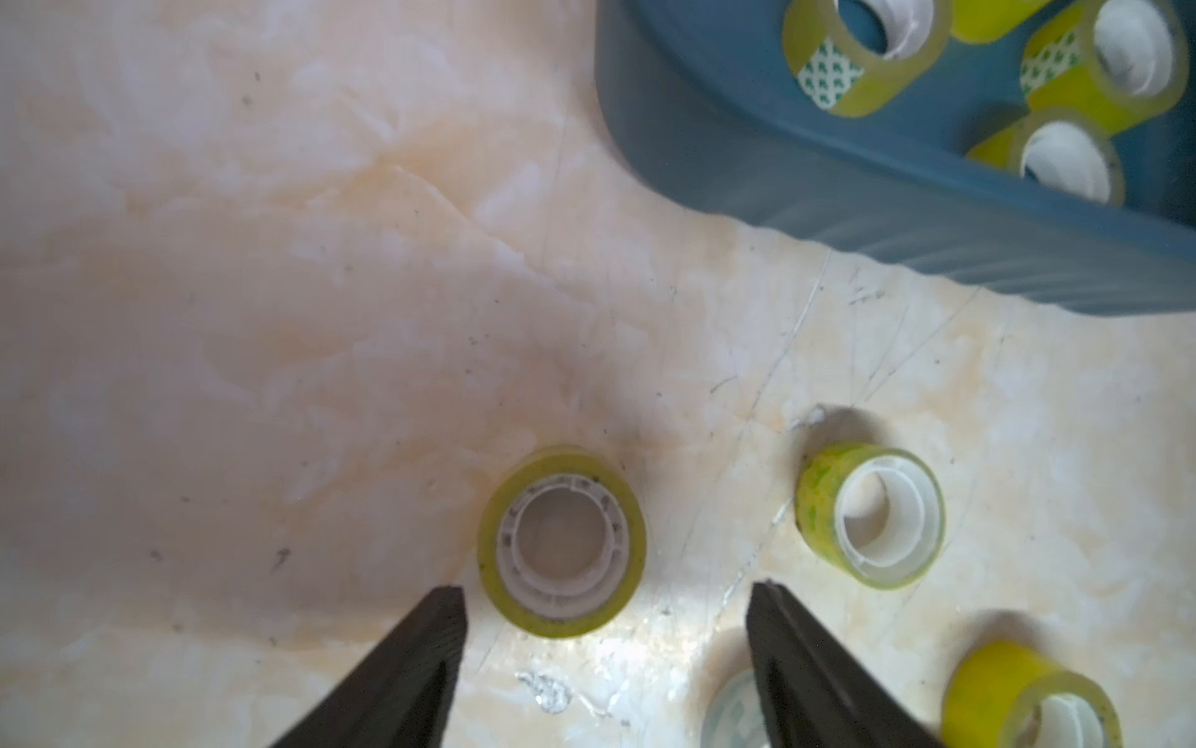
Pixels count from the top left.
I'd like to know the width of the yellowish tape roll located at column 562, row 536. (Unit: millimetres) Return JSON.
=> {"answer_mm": 45}
